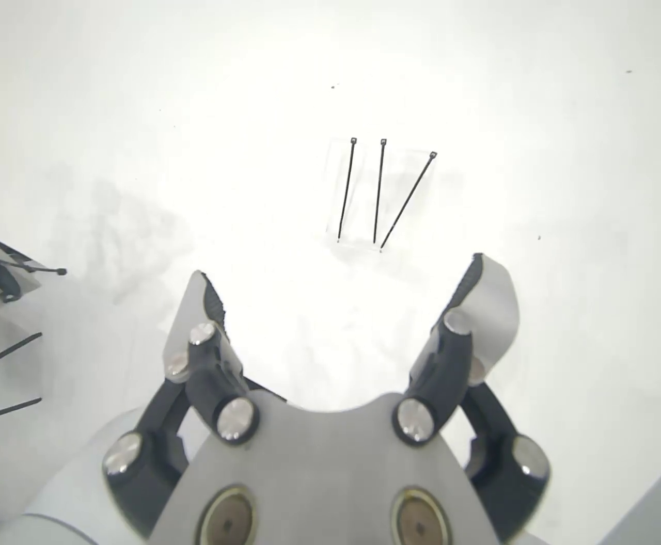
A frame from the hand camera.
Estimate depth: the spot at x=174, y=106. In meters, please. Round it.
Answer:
About 0.27 meters
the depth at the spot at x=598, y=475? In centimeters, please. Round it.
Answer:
About 23 centimeters
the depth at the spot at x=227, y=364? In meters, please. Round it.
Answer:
About 0.08 meters
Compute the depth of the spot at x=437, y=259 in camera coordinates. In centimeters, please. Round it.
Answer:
About 24 centimeters
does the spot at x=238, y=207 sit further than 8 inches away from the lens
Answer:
Yes
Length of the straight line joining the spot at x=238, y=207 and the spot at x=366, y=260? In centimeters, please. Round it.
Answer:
About 17 centimeters
